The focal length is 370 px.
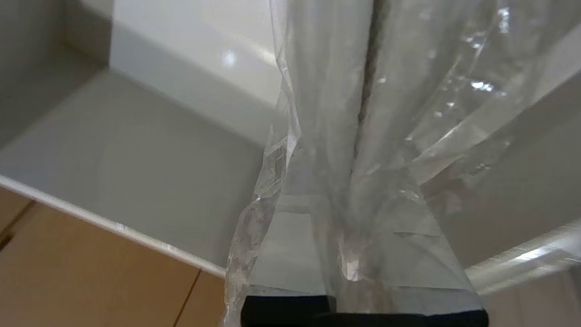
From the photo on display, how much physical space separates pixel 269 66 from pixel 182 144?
11.9cm

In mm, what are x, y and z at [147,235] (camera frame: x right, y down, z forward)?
(-120, 61, 317)

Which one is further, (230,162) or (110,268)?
(110,268)

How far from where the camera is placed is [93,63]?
15.23 inches

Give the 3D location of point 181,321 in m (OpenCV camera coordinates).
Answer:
(-0.409, 0.591, 1.417)

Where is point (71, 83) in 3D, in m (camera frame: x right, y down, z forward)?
(-0.210, -0.077, 0.363)

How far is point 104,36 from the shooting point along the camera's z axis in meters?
0.366

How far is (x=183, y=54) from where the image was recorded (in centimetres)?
36.2

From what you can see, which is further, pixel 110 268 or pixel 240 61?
pixel 110 268

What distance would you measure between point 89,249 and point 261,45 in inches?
55.89

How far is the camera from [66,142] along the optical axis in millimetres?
331

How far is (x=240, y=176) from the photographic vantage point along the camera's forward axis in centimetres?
38.7

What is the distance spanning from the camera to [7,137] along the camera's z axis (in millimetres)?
311

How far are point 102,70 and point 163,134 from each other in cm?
9.4

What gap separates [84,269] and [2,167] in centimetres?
128.7

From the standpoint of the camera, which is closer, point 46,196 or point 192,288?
point 46,196

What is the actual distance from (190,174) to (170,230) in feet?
0.200

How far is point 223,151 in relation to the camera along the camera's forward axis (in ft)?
1.301

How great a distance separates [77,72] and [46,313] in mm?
1251

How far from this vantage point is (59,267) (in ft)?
4.482

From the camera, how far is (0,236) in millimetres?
1308
